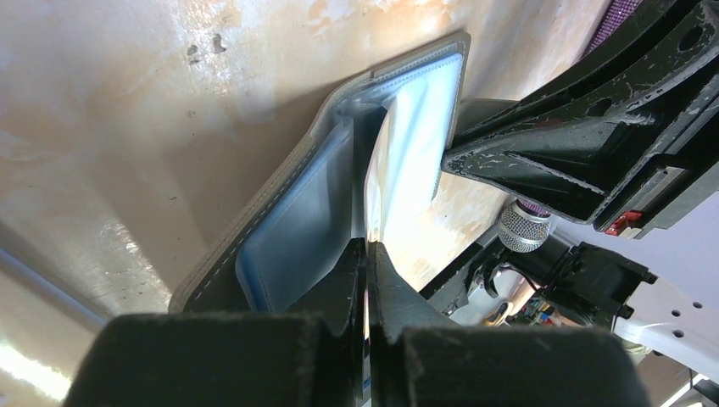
The surface at 321,225 — depth in cm? No need to be exact. Use a full sentence. In camera coordinates, the surface at 321,225 has a depth of 13 centimeters.
Is it the surface at 693,306 or the surface at 379,109 that's closer to the camera? Use a full sentence. Measured from the camera, the closer of the surface at 693,306 and the surface at 379,109 is the surface at 379,109.
The surface at 130,236 vs the surface at 680,148: is the first one farther from the camera? Answer yes or no. No
Tell me the distance from the viewpoint to the surface at 65,291. I need it in cm. No need to be exact. Tell me briefly. The surface at 65,291 sits 10 centimeters from the camera.
If I'm looking through this camera, how far away is the surface at 145,127 in cm? No need to be exact. Tell me briefly. The depth at the surface at 145,127 is 9 centimeters.
